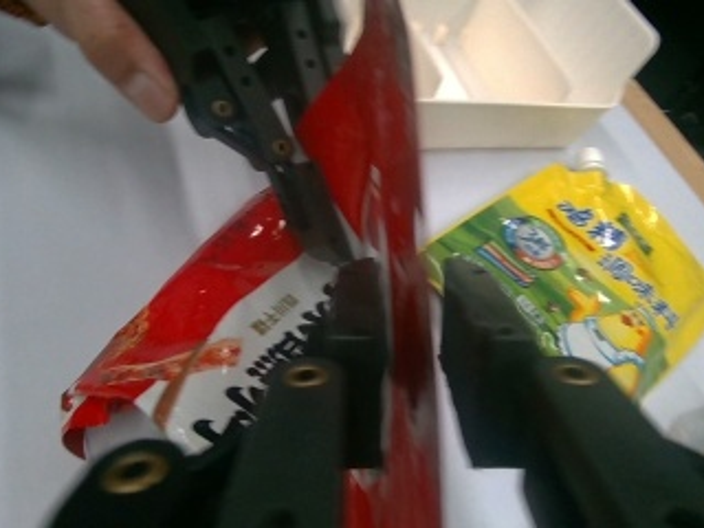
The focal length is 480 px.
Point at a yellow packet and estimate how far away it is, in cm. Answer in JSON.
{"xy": [614, 291], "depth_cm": 28.2}
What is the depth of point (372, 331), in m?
0.08
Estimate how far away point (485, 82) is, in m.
0.40
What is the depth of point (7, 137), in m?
0.24
